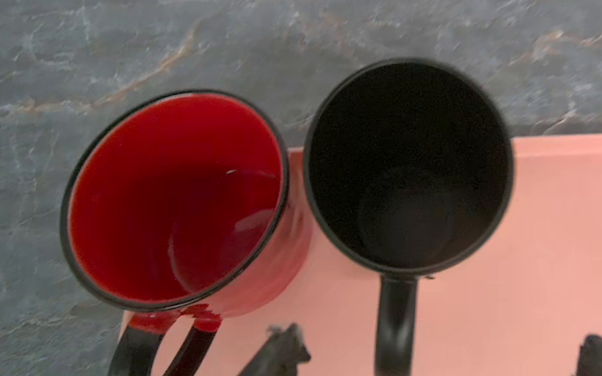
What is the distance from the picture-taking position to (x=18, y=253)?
318 mm

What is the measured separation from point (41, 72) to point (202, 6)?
108mm

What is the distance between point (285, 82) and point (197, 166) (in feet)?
0.277

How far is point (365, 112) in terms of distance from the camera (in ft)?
0.709

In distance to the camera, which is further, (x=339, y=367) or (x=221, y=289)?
(x=339, y=367)

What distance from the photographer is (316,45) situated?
1.067 feet

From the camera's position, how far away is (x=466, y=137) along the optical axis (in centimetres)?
20.6

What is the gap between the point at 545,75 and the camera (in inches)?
11.20

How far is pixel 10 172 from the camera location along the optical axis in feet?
1.101

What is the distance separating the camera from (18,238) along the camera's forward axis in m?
0.321

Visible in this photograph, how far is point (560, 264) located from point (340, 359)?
135 millimetres

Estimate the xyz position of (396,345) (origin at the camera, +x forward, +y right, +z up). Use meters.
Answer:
(0.180, 0.038, -0.056)

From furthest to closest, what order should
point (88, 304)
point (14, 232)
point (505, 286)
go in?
point (14, 232)
point (88, 304)
point (505, 286)

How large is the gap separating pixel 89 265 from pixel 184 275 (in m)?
0.075

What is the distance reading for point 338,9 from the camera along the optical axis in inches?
13.06

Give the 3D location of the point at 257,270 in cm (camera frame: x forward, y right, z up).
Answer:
(20.6, -1.5, -3.0)

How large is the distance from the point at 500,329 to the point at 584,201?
9.2cm

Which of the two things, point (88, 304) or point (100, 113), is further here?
point (100, 113)

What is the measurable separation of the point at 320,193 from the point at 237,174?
10.4cm

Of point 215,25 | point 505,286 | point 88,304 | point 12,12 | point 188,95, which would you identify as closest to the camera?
point 188,95

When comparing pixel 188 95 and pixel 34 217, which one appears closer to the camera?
pixel 188 95

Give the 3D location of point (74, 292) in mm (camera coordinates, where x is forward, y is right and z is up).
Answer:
(305, -115, -49)

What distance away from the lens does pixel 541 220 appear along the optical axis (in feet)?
0.836
